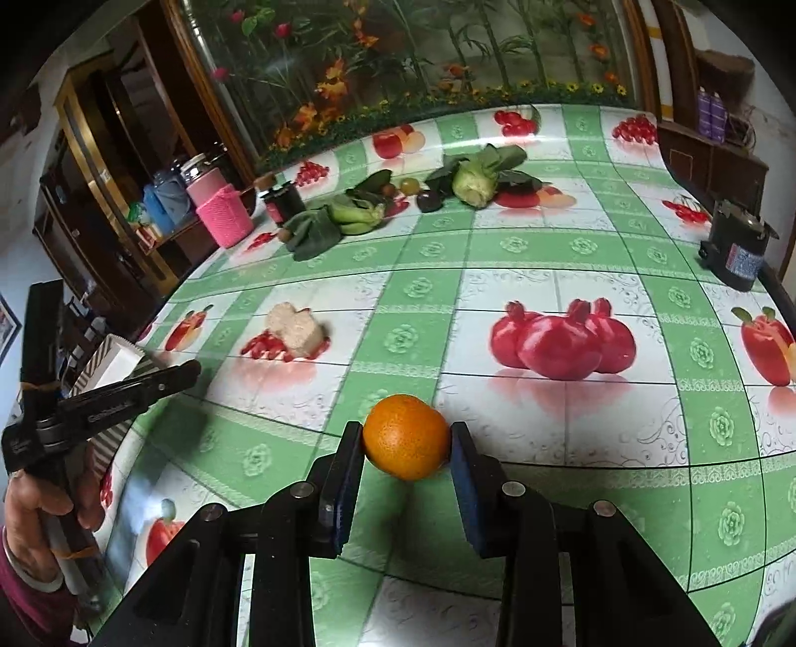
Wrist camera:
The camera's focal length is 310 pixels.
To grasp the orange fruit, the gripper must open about 3.3 centimeters.
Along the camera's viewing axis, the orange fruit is 10.6 centimeters out.
